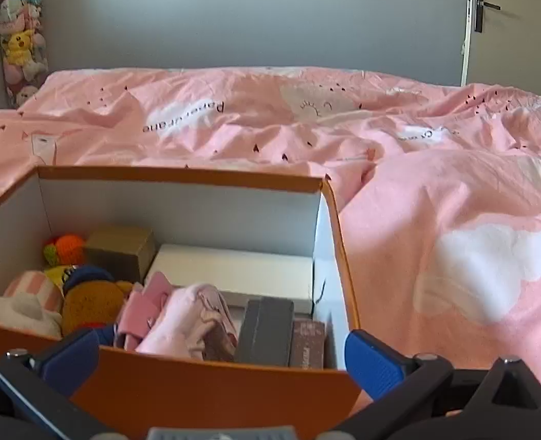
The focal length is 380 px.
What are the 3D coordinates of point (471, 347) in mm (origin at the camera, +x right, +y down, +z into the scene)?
(166, 99, 268)

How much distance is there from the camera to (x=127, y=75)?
107.0 centimetres

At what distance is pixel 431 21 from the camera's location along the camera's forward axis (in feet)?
5.775

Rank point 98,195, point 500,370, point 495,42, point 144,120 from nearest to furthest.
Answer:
1. point 500,370
2. point 98,195
3. point 144,120
4. point 495,42

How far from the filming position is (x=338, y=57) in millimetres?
1899

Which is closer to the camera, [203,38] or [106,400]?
[106,400]

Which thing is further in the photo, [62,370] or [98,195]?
[98,195]

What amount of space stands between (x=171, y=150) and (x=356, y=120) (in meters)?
0.447

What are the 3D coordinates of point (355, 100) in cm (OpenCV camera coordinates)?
(22.6, -30.9, 95.0)

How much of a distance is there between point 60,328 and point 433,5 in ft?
7.179

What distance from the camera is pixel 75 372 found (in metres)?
0.091

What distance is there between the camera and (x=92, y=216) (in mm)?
363

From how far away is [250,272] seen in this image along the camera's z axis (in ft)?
1.161

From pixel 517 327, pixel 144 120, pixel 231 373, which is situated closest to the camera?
pixel 231 373

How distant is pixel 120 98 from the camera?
0.745 m

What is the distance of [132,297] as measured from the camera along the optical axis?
9.90 inches

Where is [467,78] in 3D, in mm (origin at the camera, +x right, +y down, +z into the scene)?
(1112, -783, 1833)

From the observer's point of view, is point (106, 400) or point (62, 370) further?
point (106, 400)

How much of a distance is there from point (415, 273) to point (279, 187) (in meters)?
0.150

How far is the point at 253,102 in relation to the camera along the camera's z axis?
2.516 ft

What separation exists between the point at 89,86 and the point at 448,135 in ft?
3.174

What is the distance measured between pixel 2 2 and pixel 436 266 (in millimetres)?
2250

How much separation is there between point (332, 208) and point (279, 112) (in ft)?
1.808
